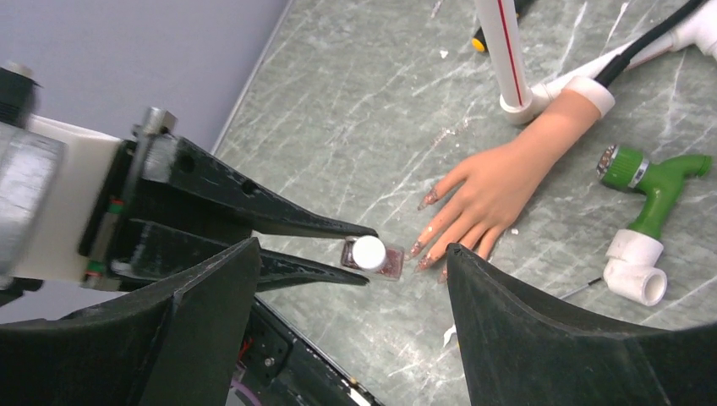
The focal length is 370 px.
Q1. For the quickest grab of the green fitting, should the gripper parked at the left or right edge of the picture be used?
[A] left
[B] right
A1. B

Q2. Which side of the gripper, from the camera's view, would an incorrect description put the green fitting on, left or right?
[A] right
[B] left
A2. B

